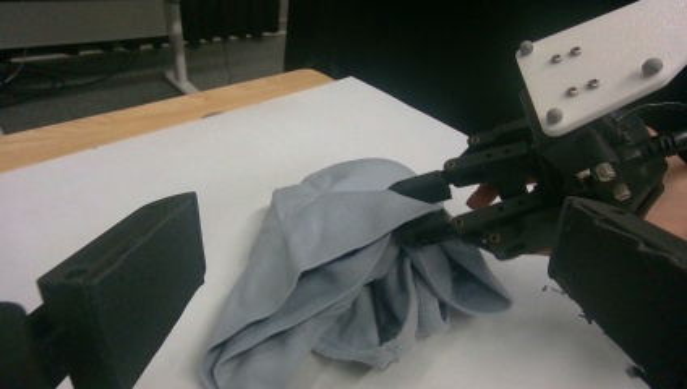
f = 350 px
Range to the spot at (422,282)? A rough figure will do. 0.23 m.
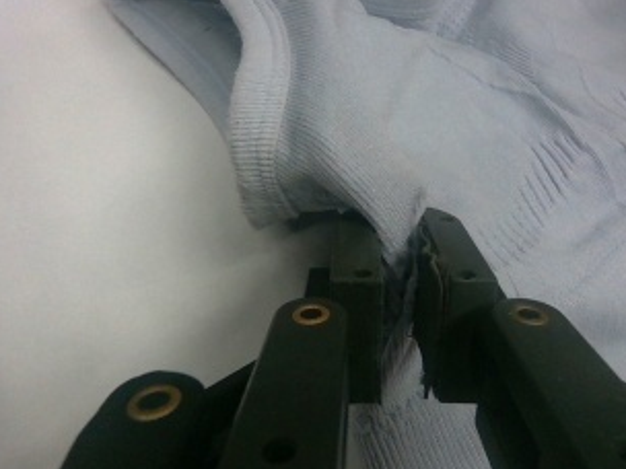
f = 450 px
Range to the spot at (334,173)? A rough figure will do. 0.10 m.
